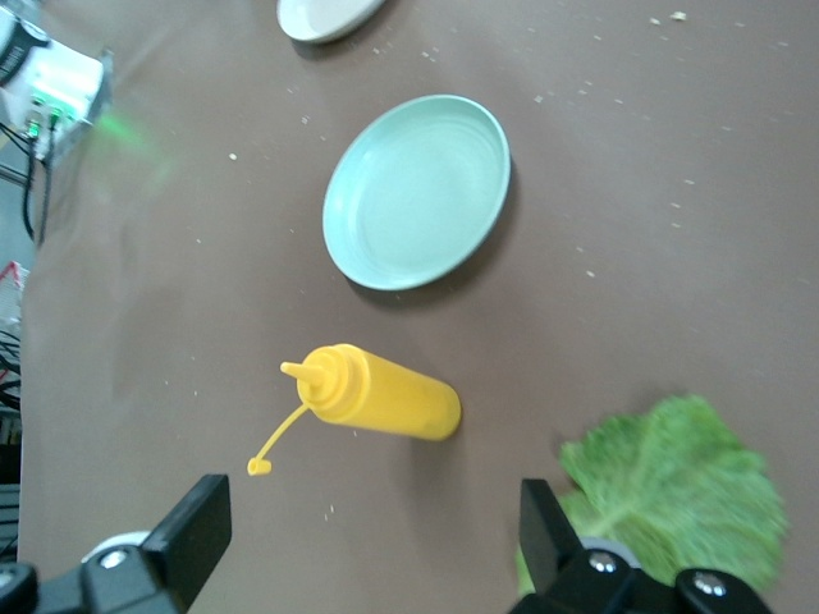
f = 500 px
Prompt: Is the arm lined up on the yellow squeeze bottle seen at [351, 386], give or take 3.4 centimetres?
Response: yes

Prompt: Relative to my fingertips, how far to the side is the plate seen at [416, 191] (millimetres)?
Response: right by 18 millimetres

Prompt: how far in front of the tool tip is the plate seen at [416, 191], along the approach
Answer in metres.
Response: 0.337 metres

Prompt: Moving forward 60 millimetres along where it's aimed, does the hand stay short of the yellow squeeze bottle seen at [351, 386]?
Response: yes

